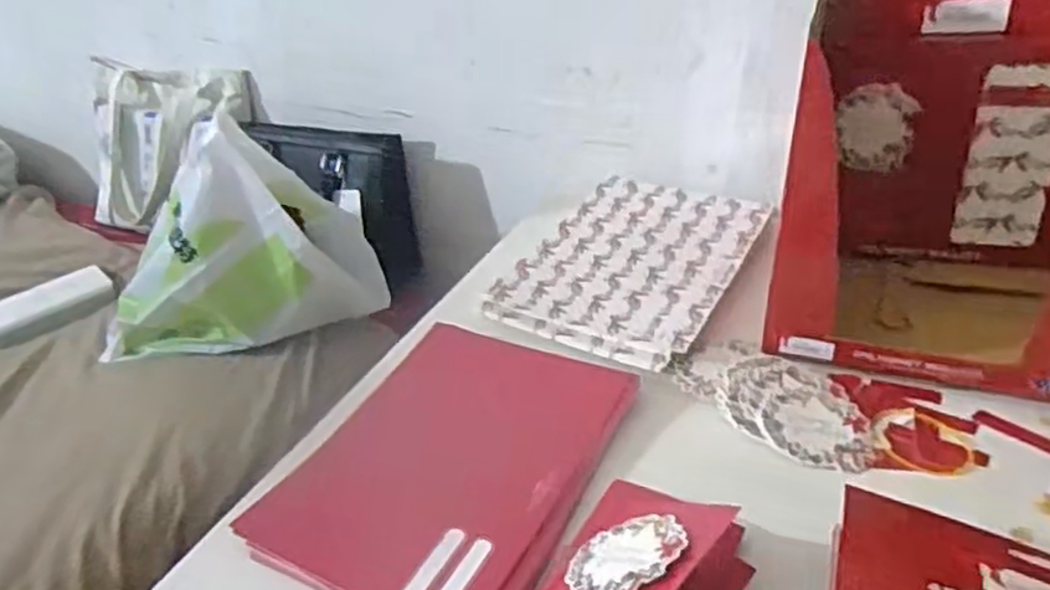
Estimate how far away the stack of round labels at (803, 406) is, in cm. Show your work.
Edges: (721, 373), (873, 449)
Real size ≈ 11.9 cm
Apparent size = √((873 − 721)² + (449 − 373)²) = 170 px
Focal length ≈ 790 px
Depth = focal length × real size ÷ apparent size = 790 × 11.9 ÷ 170 = 55.3 cm
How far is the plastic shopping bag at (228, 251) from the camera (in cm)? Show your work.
Edges: (116, 301), (390, 301)
Real size ≈ 30.5 cm
Apparent size = 390 − 116 = 274 px
Depth = focal length × real size ÷ apparent size = 790 × 30.5 ÷ 274 = 87.9 cm
